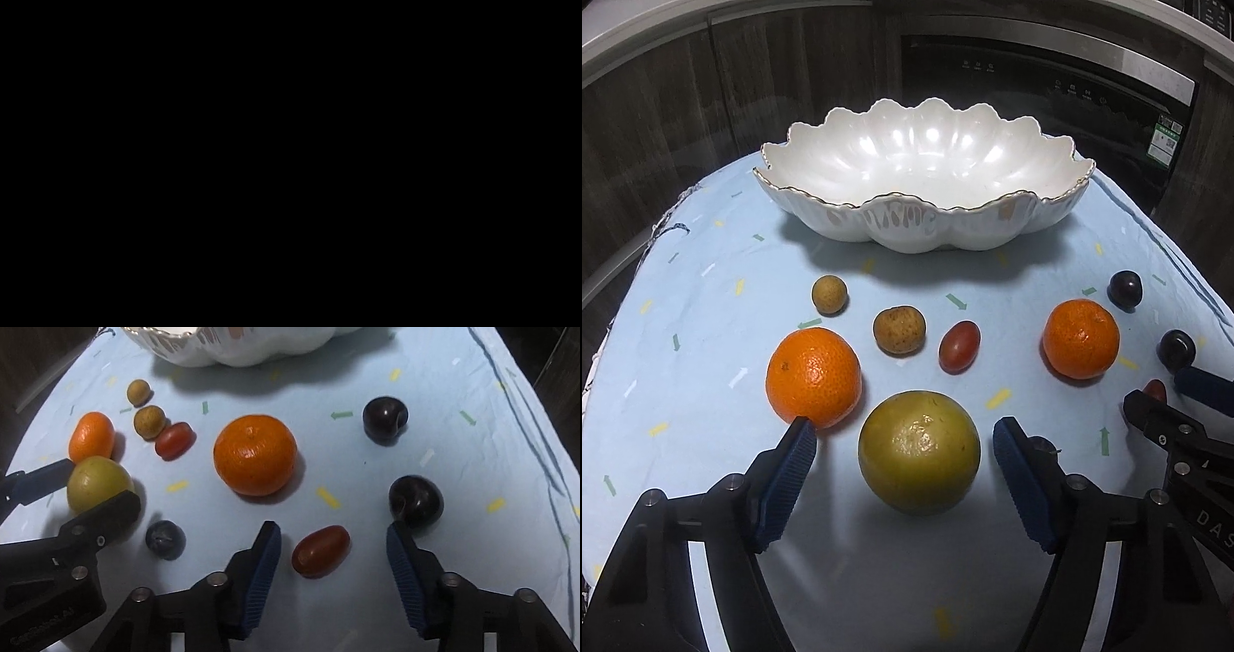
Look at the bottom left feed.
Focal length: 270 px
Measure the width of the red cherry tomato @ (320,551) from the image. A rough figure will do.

0.02 m

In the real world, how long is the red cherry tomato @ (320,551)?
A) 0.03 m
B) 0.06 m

A) 0.03 m

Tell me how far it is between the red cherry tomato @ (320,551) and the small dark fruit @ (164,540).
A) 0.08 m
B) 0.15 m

A) 0.08 m

